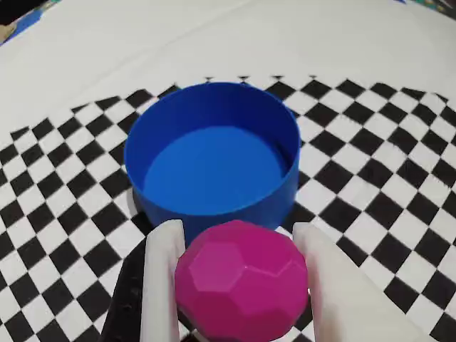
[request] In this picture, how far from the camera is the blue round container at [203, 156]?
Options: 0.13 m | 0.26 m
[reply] 0.26 m
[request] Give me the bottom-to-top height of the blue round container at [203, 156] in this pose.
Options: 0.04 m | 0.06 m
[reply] 0.04 m
